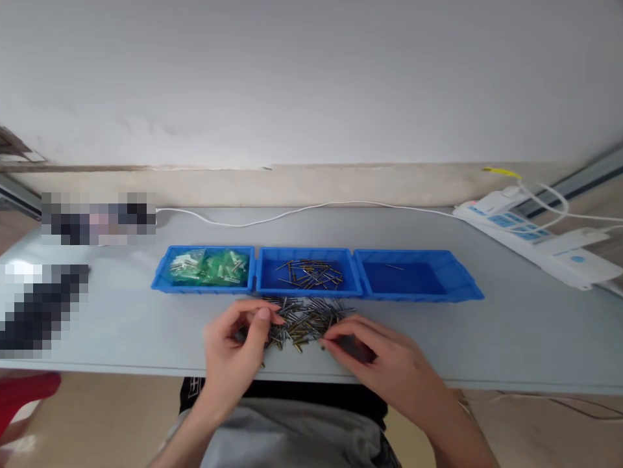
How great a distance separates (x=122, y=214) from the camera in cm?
32.5

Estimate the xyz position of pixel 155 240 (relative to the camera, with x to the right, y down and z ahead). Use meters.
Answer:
(-0.330, 0.020, 0.367)

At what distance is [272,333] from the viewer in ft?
0.90

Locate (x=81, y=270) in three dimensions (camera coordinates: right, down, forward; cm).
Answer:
(-40.0, 8.7, 27.1)

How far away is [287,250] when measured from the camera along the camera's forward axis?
34.4 centimetres

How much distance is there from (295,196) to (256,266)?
0.23 metres

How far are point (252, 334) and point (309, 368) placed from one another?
115 millimetres

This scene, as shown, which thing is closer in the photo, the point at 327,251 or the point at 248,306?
the point at 248,306

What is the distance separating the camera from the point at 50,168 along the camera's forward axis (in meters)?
0.29

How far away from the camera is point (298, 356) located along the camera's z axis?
0.27 meters

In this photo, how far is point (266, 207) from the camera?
46.5cm

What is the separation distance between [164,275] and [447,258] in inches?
17.27

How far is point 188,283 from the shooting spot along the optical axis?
0.29 metres

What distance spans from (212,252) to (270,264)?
0.10 m

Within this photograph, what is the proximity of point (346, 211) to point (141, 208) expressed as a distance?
1.465 feet

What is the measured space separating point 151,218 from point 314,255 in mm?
353

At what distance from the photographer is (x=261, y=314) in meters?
0.22

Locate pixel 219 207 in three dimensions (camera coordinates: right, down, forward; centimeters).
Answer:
(-21.0, -8.2, 43.1)

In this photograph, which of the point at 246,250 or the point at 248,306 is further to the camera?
the point at 246,250

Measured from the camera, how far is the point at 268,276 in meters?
0.34
